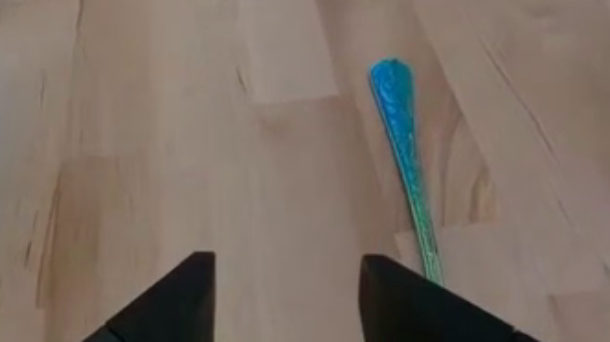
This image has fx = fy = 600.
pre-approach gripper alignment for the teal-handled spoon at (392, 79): right 2.4 in, up 0.2 in
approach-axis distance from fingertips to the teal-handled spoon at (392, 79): 7.4 in
